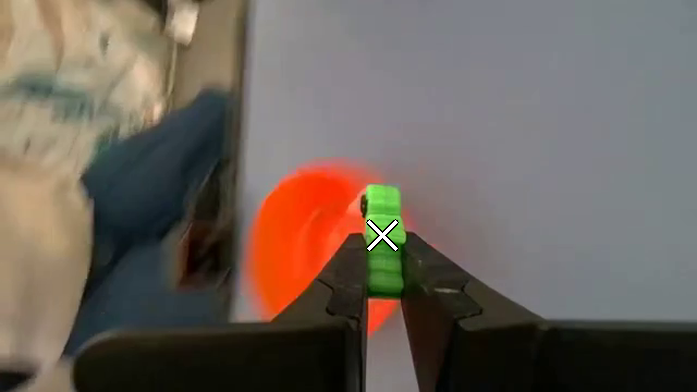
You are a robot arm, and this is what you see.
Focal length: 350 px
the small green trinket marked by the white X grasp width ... 0.011 m
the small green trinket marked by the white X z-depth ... 0.099 m
